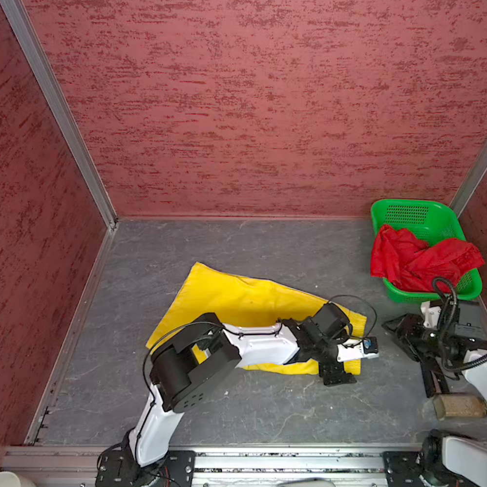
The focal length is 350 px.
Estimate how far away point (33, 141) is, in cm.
86.0
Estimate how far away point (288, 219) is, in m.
1.263
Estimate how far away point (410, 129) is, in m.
1.001
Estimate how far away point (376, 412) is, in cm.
83.5
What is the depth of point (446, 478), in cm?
69.1
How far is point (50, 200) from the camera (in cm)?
93.1
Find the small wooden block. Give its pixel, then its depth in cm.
(446, 406), 80.0 cm
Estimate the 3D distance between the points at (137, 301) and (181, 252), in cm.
21.3
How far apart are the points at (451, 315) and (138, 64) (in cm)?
91.4
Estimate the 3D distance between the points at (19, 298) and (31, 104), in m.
0.465
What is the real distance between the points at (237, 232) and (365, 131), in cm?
50.9
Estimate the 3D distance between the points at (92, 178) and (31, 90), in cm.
29.8
